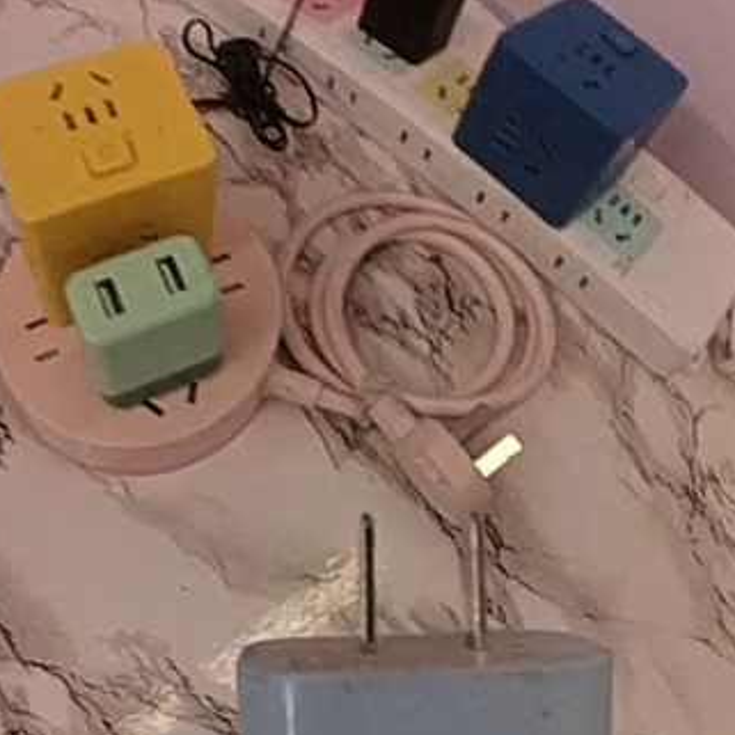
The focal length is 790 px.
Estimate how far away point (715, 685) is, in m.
0.292
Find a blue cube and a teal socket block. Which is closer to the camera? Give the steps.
Blue cube: at (568, 97), depth ≈ 24.5 cm
Teal socket block: at (147, 307), depth ≈ 20.1 cm
Compare the depths: 20.1 < 24.5
Closer: teal socket block
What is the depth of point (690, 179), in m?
0.379
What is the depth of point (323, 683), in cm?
7.7
